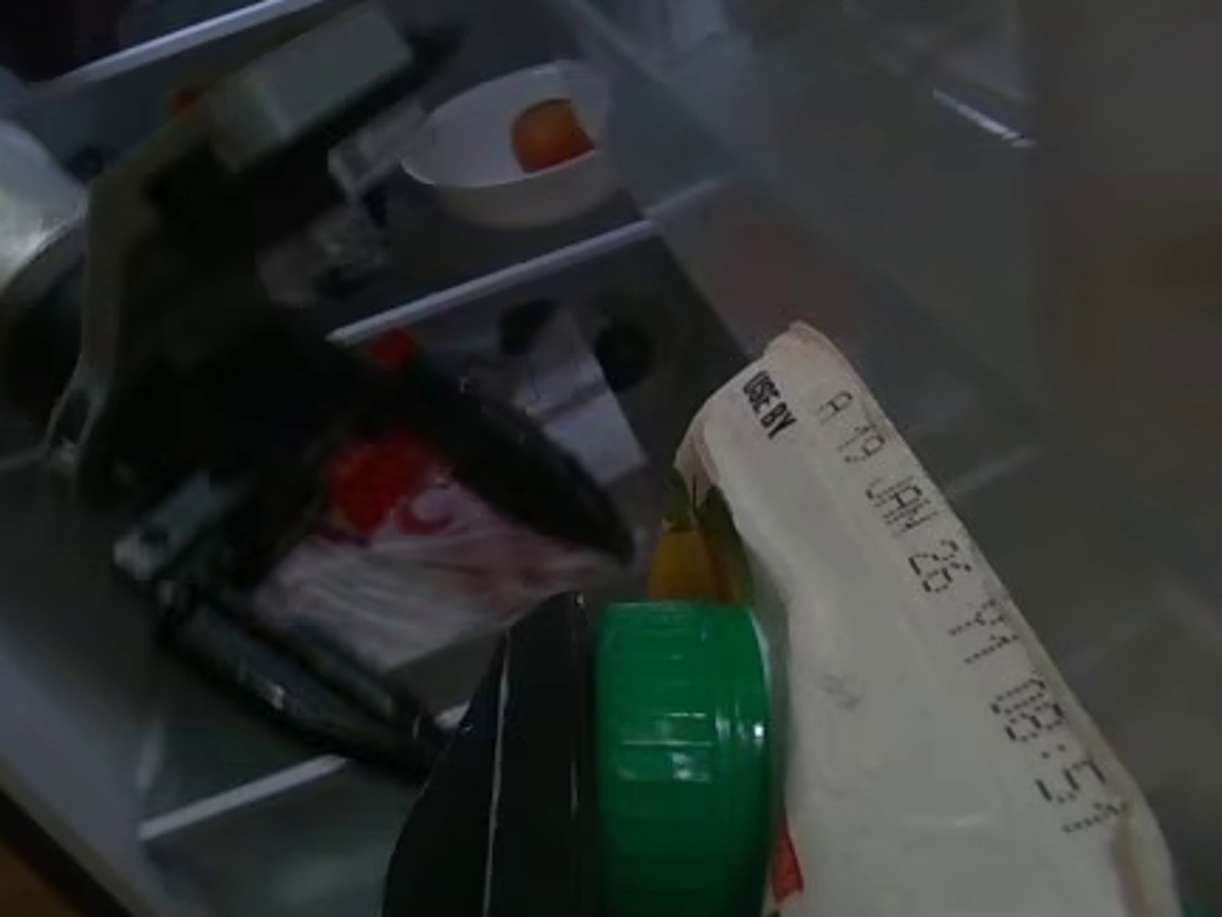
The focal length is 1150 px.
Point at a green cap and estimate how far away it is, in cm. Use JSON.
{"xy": [680, 669], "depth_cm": 7.8}
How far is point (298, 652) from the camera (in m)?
0.221
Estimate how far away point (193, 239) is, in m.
0.199
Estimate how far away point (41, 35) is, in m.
0.500
